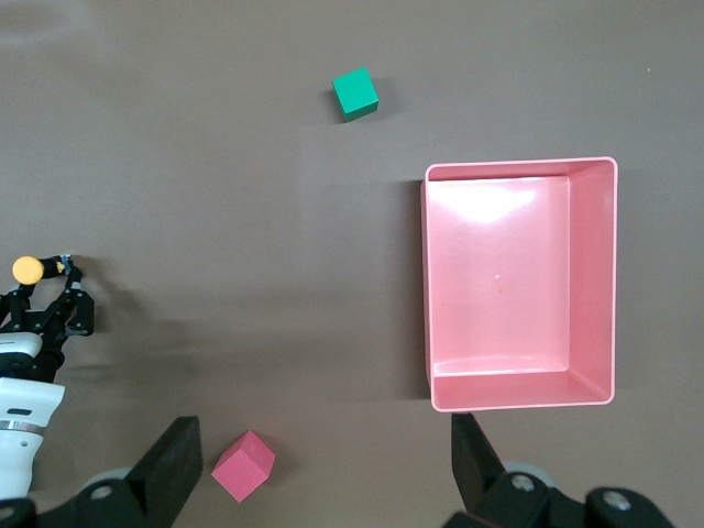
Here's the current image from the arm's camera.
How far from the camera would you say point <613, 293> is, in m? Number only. 0.545
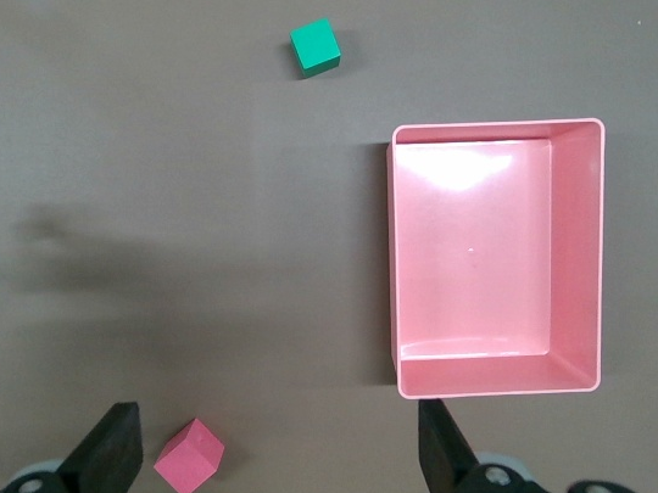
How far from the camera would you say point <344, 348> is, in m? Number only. 0.659
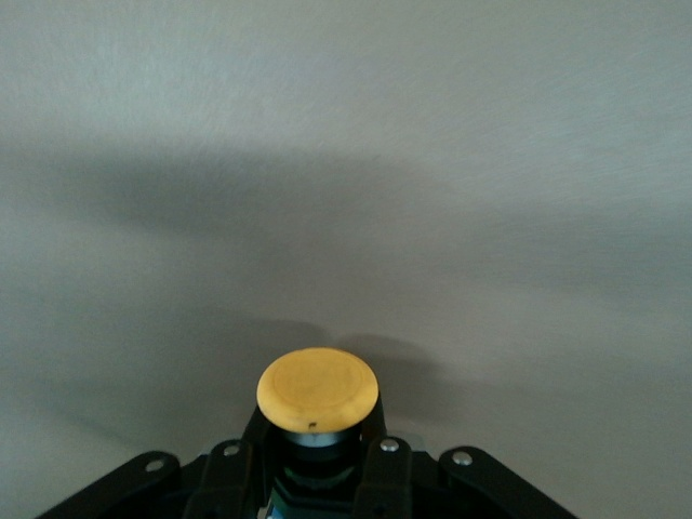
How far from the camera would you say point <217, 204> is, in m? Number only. 0.177
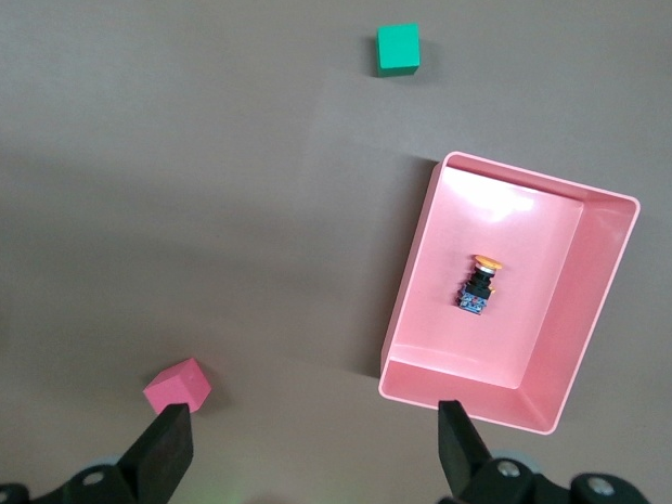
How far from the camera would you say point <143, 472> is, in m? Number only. 0.115
